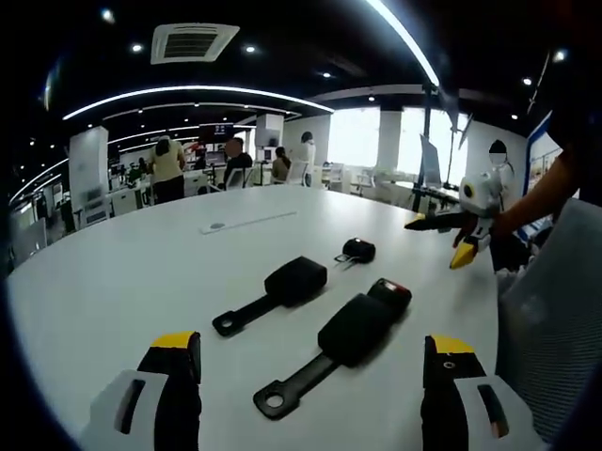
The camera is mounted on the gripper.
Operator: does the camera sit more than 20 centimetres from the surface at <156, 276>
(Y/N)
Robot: Y
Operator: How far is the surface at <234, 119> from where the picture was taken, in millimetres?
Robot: 4860
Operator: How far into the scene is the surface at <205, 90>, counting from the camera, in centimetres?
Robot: 287.2
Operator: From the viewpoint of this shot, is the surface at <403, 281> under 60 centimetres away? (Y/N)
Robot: Y
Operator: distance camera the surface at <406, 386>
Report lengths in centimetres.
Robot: 12.5
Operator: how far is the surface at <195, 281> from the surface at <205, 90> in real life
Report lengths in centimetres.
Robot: 464.3
